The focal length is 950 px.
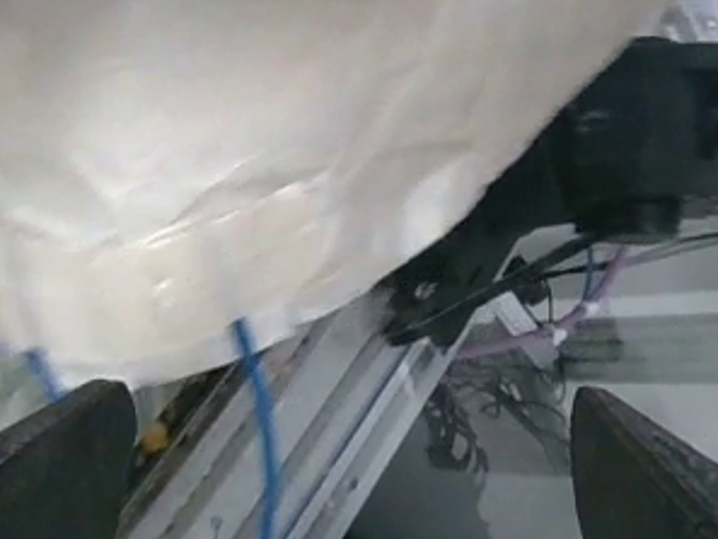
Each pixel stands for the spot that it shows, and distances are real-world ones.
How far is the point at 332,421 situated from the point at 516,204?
132mm

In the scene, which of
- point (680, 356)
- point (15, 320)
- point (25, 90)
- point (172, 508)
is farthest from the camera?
point (680, 356)

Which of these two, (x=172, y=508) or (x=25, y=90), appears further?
(x=172, y=508)

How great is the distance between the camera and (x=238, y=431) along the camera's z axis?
0.409 meters

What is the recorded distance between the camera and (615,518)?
11.9 cm

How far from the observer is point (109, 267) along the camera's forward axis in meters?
0.305

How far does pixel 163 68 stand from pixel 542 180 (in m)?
0.171

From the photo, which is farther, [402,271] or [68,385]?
[402,271]

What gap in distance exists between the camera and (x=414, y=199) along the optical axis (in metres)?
0.311

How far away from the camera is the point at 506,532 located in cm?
106.3

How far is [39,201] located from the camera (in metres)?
0.298

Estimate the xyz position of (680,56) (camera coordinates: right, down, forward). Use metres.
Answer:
(0.136, -0.090, 0.398)

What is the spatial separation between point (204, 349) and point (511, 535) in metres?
0.848

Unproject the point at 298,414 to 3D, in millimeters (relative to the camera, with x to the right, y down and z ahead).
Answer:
(-27, 66, 429)

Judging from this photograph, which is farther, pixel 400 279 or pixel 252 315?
pixel 400 279

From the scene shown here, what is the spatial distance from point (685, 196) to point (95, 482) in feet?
1.053

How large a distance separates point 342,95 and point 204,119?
0.053m

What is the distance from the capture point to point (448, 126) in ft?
1.026

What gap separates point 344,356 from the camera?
0.450 metres

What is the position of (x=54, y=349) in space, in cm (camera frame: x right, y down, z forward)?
(-8.6, 2.3, 27.1)

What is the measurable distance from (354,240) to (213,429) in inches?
5.35

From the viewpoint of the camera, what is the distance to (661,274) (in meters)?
1.012

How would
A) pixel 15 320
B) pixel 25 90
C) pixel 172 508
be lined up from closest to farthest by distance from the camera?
1. pixel 15 320
2. pixel 25 90
3. pixel 172 508
